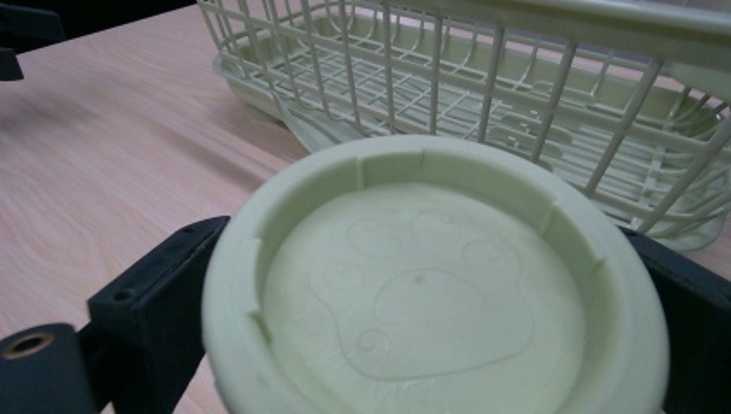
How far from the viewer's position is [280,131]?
349 millimetres

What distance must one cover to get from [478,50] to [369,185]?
0.343 meters

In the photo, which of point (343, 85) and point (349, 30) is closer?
point (343, 85)

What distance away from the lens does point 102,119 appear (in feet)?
1.201

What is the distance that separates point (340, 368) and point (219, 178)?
0.267 meters

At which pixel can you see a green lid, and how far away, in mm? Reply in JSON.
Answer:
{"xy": [431, 294], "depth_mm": 73}

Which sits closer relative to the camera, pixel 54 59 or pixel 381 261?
pixel 381 261

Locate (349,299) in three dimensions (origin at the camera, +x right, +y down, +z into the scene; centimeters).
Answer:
(-0.3, 1.8, 7.2)

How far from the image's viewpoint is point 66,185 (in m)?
0.295

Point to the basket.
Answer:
(483, 78)

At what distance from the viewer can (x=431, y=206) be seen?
0.293 feet

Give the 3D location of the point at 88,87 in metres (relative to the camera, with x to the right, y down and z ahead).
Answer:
(-0.310, -0.135, 0.418)

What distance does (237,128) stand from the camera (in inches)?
13.90

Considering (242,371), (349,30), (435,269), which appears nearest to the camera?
(242,371)

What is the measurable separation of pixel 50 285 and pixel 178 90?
0.255 metres

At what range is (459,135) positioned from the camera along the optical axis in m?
0.298

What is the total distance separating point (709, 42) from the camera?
12.2 centimetres

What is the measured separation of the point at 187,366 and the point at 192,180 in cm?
25.8

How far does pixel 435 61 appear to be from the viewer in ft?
0.624
